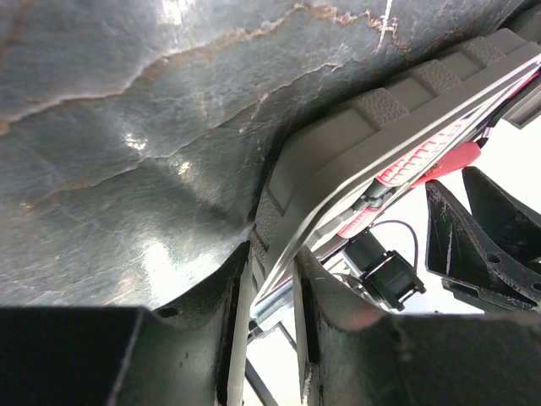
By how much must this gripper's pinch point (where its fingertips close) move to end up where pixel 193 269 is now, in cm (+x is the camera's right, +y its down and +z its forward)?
(-3.6, 1.1, 0.4)

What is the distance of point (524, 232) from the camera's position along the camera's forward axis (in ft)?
0.87

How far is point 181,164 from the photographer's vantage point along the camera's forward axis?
0.08 m

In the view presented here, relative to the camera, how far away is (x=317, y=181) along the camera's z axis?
82 mm

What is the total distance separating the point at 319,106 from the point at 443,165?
0.22 m

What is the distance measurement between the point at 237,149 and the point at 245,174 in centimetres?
1.7

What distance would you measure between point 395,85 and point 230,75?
0.207 ft

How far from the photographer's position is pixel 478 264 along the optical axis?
260 mm

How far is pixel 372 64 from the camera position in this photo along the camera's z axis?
9.7 centimetres

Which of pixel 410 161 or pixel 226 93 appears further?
pixel 410 161

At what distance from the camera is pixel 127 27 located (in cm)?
4.2

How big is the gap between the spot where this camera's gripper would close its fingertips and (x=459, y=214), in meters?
0.19

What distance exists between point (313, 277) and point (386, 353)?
0.216 feet

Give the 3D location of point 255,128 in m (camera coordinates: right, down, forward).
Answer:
(-0.005, -0.019, 0.084)

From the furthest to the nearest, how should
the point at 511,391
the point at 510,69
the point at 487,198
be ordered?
the point at 487,198, the point at 510,69, the point at 511,391

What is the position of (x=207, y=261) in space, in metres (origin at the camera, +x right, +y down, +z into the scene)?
(-0.033, 0.028, 0.160)

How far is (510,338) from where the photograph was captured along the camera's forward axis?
0.105 feet

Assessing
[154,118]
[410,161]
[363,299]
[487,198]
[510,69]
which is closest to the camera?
[154,118]

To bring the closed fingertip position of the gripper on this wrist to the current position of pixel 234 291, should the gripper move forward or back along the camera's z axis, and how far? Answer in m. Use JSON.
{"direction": "back", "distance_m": 0.059}

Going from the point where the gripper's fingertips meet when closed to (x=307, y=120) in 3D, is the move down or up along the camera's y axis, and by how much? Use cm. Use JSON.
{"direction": "up", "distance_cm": 4.5}

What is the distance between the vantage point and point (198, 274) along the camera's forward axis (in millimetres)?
167

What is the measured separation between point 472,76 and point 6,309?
128 millimetres

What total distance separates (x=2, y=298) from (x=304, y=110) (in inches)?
3.40

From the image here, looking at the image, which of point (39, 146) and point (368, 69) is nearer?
point (39, 146)

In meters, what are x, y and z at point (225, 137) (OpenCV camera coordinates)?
(-0.012, -0.016, 0.079)

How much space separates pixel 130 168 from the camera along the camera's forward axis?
0.07 metres

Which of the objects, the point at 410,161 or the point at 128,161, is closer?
the point at 128,161
